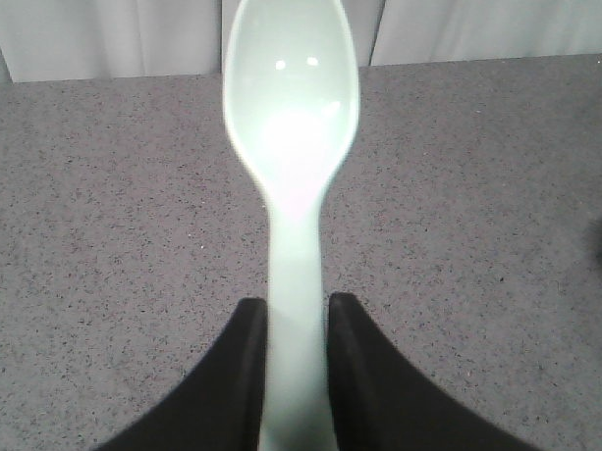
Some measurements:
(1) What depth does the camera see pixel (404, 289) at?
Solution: 48.6cm.
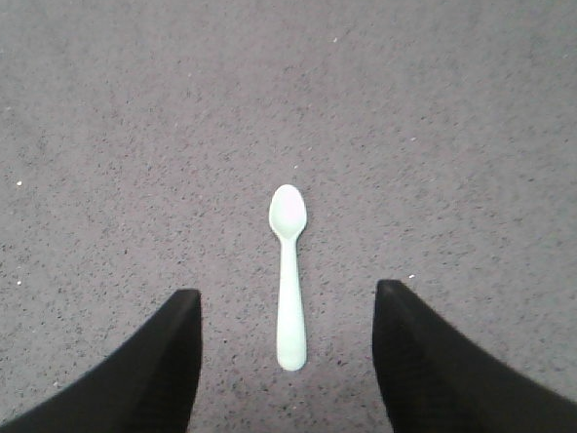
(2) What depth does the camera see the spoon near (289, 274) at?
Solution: 38.5cm.
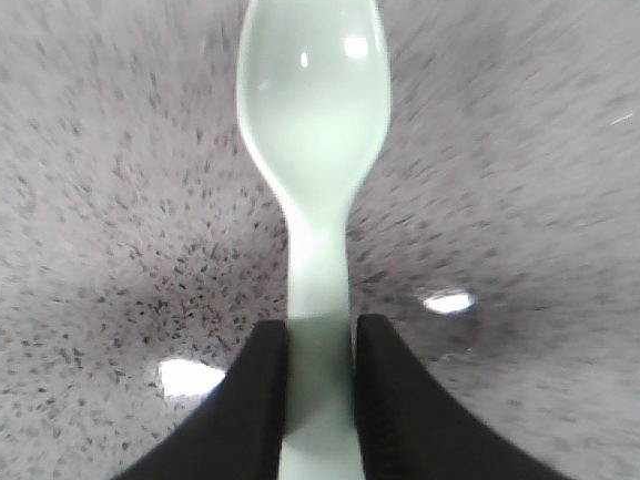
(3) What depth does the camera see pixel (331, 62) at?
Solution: 13.1cm.
